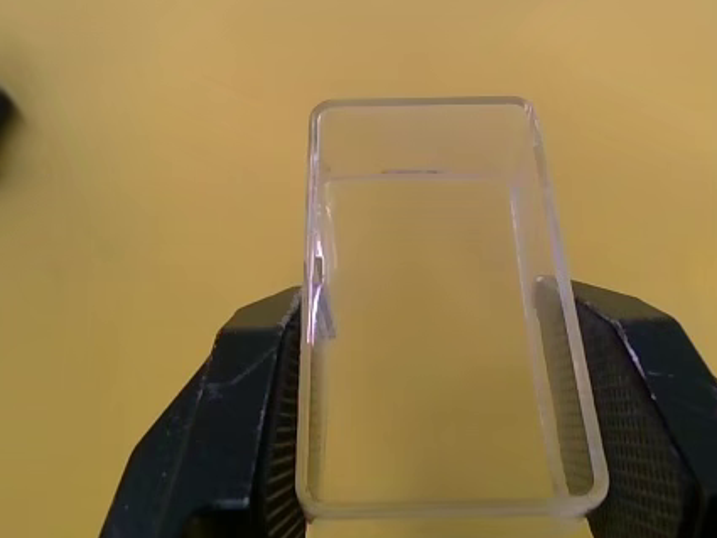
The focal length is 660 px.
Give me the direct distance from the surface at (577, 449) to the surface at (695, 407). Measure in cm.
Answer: 1.7 centimeters
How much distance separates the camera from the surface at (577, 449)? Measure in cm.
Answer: 7.7 centimeters
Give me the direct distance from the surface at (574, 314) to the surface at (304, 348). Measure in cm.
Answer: 3.4 centimeters
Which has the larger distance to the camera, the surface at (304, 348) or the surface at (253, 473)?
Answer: The surface at (304, 348)
